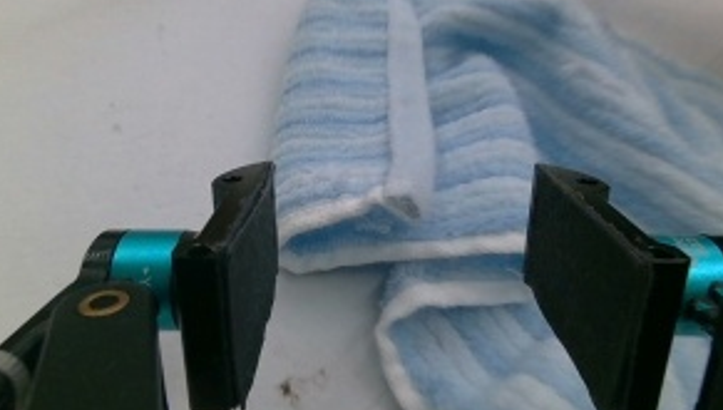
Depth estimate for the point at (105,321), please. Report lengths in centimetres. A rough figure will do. 6 cm
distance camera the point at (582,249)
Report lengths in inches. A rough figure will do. 3 in
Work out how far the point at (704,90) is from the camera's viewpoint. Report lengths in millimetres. 252 mm
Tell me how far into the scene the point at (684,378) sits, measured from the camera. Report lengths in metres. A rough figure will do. 0.15 m
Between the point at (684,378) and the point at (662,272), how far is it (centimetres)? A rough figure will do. 10 cm
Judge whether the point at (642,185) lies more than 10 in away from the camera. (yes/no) no
